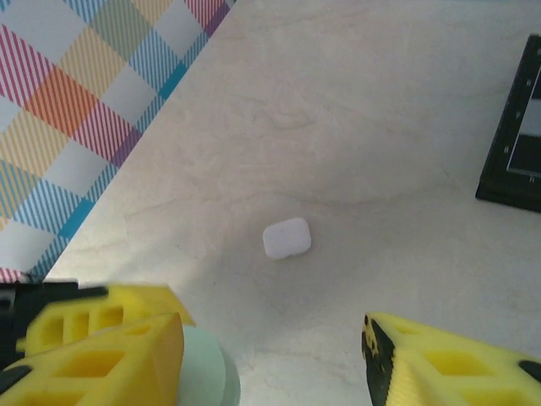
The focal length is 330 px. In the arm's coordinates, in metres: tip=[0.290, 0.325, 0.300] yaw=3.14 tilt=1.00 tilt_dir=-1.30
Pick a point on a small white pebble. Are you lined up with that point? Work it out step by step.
Small white pebble: at (286, 238)
Going straight down, the gripper lands at: (382, 363)
Gap right in the picture ≈ -0.087 m
Gap up in the picture ≈ 0.138 m
Picture right, in the arm's axes = (cos(yaw), sin(yaw)) = (cos(3.14), sin(3.14)) = (-1.000, 0.002)
Picture up, in the arm's axes = (-sin(yaw), cos(yaw)) = (-0.002, -1.000)
Move = gap right × picture right + gap up × picture up = -0.087 × (-1.000, 0.002) + 0.138 × (-0.002, -1.000) = (0.087, -0.138) m
New position = tip + move = (0.290, 0.325) + (0.087, -0.138) = (0.377, 0.187) m
Distance to move = √(0.087² + (-0.138)²) = 0.163 m
Lined up (within 0.02 m)? 0.163 ≥ 0.02, so no
